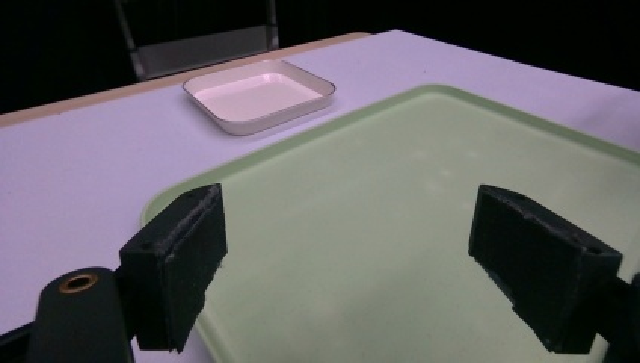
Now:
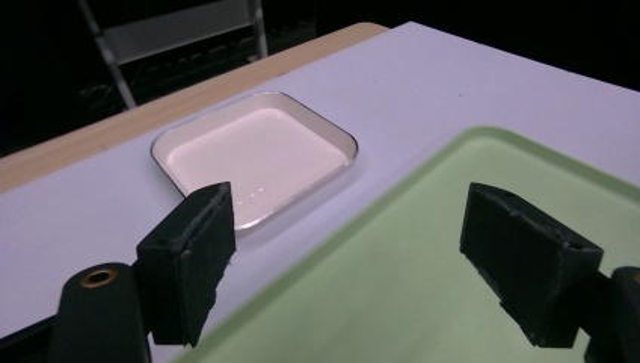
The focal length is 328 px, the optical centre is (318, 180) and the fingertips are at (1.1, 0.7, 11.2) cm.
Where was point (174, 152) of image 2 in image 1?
[199, 92]
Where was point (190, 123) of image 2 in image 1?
[214, 73]
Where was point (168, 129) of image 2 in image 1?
[195, 77]
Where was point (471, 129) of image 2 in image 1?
[424, 85]
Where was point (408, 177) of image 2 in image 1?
[368, 104]
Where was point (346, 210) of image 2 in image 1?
[319, 124]
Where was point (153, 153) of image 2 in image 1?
[184, 87]
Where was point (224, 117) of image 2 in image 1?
[238, 73]
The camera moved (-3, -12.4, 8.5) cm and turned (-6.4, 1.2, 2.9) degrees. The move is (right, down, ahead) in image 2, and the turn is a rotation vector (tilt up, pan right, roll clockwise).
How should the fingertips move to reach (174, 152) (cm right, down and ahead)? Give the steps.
In image 1: (199, 92)
Lens distortion: small
Corrected for the turn = (199, 92) rotated by (6.4, -1.2, -2.9) degrees = (181, 57)
Parallax in y = 57 - 152 = -95 px
Pixels from centre = 57 - 180 = -123 px
Depth = (focal length · move down - pixels from centre · move ahead) / parallax = (328 · (-12.4) - (-123) · 8.5) / (-95) = (-4067.2 - (-1045.5)) / (-95) = -3021.7 / (-95) = 31.8 cm
Right of the camera ≈ -14.1 cm
Down from the camera ≈ -2.8 cm
Offset = (right, down, depth) - fingertips = (-14.1, -2.8, 31.8) - (1.1, 0.7, 11.2) = (-15.2, -3.5, 20.6) cm
Would closing now pinch that exact spot? no
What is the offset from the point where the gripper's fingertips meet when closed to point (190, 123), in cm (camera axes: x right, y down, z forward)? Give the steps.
In image 1: (214, 73)
Lens distortion: small
Corrected for the turn = (214, 73) rotated by (6.4, -1.2, -2.9) degrees = (195, 36)
Parallax in y = 36 - 123 = -87 px
Pixels from centre = 36 - 180 = -144 px
Depth = (focal length · move down - pixels from centre · move ahead) / parallax = (328 · (-12.4) - (-144) · 8.5) / (-87) = (-4067.2 - (-1224)) / (-87) = -2843.2 / (-87) = 32.7 cm
Right of the camera = (x - centre x) · depth / focal length = (190 - 318) · 32.7 / 328 = -12.8 cm
Down from the camera = (y - centre y) · depth / focal length = (123 - 180) · 32.7 / 328 = -5.7 cm
Offset = (right, down, depth) - fingertips = (-12.8, -5.7, 32.7) - (1.1, 0.7, 11.2) = (-13.9, -6.4, 21.5) cm
Would closing now pinch that exact spot? no
